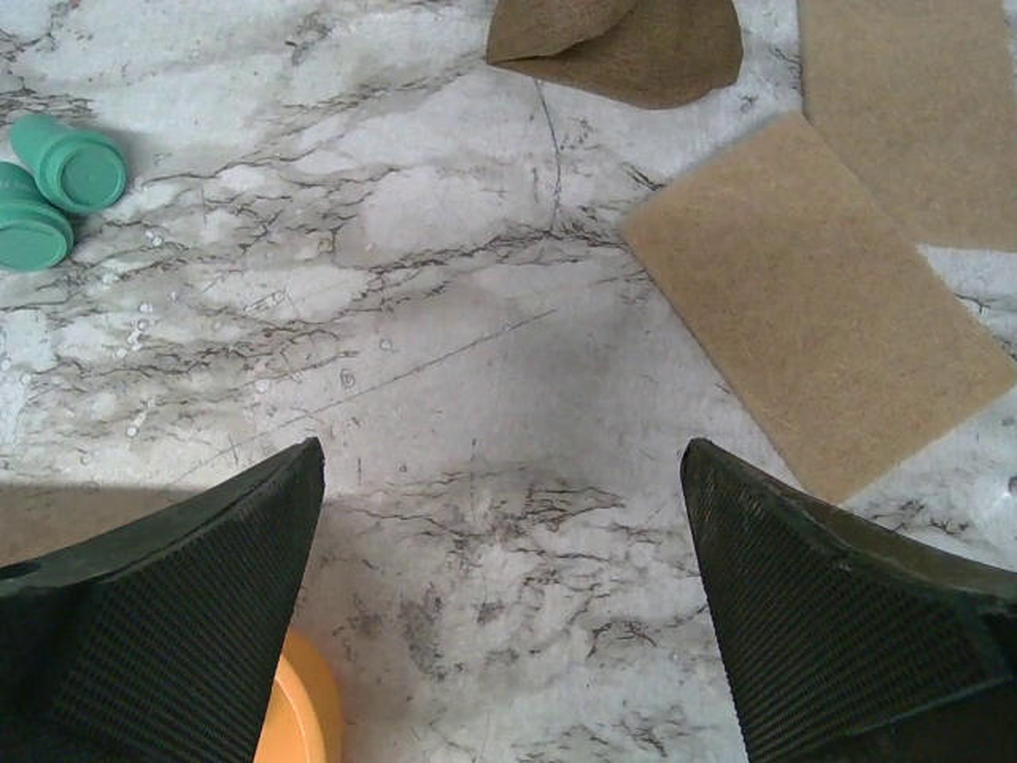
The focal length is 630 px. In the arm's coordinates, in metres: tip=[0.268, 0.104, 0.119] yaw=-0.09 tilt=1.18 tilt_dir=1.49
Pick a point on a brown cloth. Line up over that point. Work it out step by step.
Brown cloth: at (652, 54)
Spot straight below the gripper: (502, 510)
Offset right in the picture ≈ 0.067 m
Offset up in the picture ≈ 0.196 m
Picture right, in the arm's axes = (cos(yaw), sin(yaw)) = (cos(-0.09), sin(-0.09)) = (0.996, -0.090)
Picture up, in the arm's axes = (-sin(yaw), cos(yaw)) = (0.090, 0.996)
Move = offset right × picture right + offset up × picture up = 0.067 × (0.996, -0.090) + 0.196 × (0.090, 0.996) = (0.084, 0.189) m
Goal = tip + move = (0.268, 0.104) + (0.084, 0.189) = (0.352, 0.293) m
Length of the move = √(0.084² + 0.189²) = 0.207 m
Lined up to begin with (within 0.02 m)? 0.207 ≥ 0.02, so no
